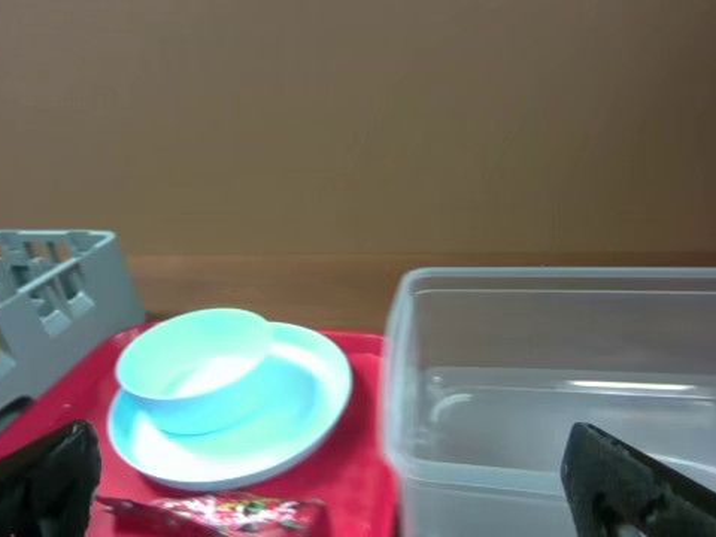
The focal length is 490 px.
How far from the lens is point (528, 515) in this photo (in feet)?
0.650

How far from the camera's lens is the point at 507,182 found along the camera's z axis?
576 millimetres

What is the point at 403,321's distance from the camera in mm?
318

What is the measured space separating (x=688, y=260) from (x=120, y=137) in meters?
0.712

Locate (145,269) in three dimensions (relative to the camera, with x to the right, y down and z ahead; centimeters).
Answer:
(-29.1, 0.1, 64.5)

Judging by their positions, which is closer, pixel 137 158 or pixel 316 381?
pixel 316 381

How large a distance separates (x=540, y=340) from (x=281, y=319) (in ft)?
0.837

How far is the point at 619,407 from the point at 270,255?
44.3 centimetres

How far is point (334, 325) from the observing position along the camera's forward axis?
0.479 meters

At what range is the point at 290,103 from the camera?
56.8cm

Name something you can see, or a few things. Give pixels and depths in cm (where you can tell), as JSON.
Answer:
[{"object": "clear tub", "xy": [604, 390]}, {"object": "light blue plate", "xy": [297, 409], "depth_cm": 35.9}, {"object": "red wrapper", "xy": [218, 512], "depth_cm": 27.9}]

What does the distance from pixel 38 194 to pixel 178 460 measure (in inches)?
21.75

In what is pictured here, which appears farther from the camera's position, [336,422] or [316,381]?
[316,381]

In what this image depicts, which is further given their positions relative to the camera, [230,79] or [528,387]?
[230,79]

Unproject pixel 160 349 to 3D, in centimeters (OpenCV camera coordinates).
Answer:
(-16.3, 6.7, 39.1)

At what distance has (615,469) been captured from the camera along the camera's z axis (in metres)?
0.081

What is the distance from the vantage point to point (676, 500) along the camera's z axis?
0.223 feet

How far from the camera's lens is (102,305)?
1.558 feet
